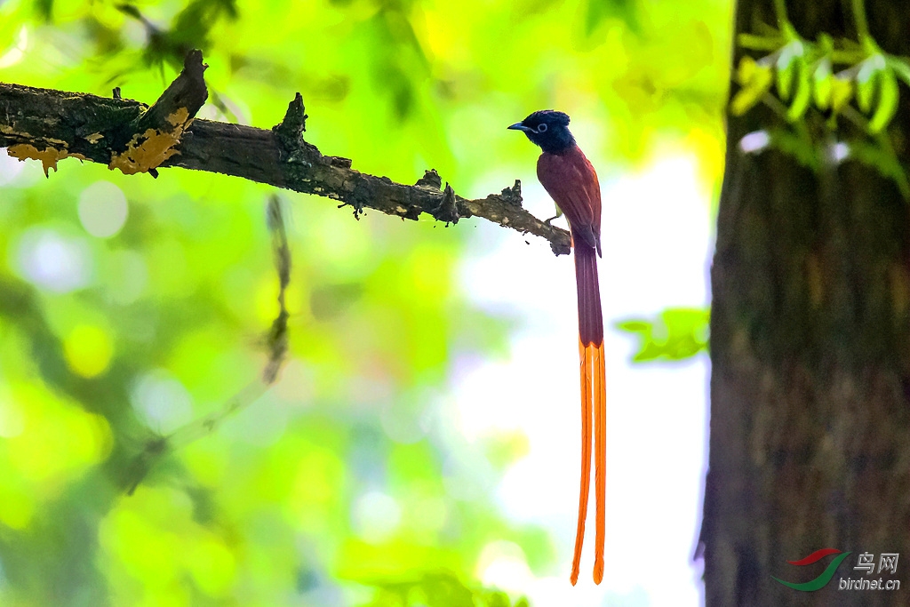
> What would the bird measure tip to tip? Answer in a sentence.
Based on the photo, the length of the bird is estimated at 40.0 cm.
